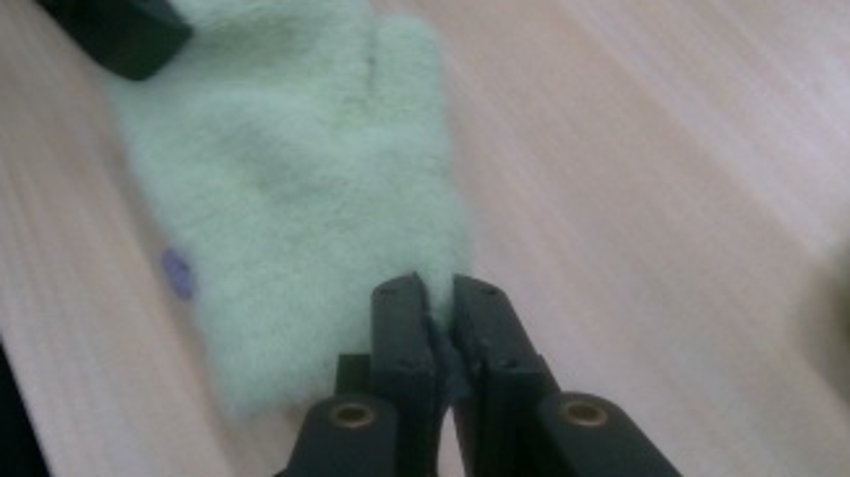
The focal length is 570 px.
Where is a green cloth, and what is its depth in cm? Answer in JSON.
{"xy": [285, 134], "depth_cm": 11.9}
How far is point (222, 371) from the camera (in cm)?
10.6
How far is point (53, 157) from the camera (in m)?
0.165
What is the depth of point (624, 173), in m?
0.160
